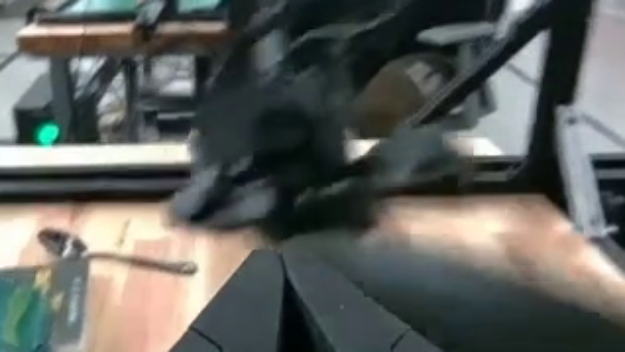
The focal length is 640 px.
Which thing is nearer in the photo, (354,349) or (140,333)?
(354,349)

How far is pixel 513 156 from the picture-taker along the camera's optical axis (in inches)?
32.70

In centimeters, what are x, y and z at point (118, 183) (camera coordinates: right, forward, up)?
(-23.5, 74.8, -1.0)

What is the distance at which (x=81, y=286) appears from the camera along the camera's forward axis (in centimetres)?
54.8

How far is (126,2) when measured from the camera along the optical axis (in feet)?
6.15

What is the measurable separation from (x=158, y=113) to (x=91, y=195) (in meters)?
1.78

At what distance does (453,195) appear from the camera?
30.73 inches

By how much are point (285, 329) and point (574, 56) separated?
723 mm

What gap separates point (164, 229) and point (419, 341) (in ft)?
2.08

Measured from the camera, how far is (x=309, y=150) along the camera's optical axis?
0.36 meters

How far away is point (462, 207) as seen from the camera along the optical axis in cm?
75.5

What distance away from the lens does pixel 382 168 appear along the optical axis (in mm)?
368

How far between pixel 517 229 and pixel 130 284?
410mm

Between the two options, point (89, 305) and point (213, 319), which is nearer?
point (213, 319)

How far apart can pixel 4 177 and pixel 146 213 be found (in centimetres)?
20.6

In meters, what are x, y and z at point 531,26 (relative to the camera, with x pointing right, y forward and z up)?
(0.233, 0.720, 0.161)

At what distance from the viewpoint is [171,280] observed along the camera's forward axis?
23.56 inches

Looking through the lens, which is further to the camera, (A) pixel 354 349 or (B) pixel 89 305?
(B) pixel 89 305

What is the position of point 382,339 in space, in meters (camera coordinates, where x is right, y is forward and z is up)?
(0.008, 0.074, -0.018)

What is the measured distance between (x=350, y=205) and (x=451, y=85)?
415 millimetres

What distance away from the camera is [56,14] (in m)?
1.79
